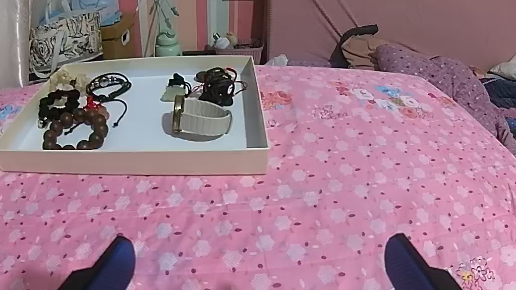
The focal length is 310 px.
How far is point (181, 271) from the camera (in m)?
0.221
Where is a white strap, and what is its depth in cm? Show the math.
Pixel: (201, 122)
Opposite edges: (182, 114), (231, 123)
Apparent size = sqrt((231 - 182)^2 + (123 - 114)^2) = 50 px
Real size: about 5.6 cm
Depth = focal length * real size / apparent size = 310 * 5.6 / 50 = 34.7 cm
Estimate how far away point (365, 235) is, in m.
0.254
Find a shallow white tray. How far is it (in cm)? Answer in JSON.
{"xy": [131, 163], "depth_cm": 29.0}
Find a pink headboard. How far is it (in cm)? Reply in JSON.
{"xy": [399, 1], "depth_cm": 116.2}
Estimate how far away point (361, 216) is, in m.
0.270
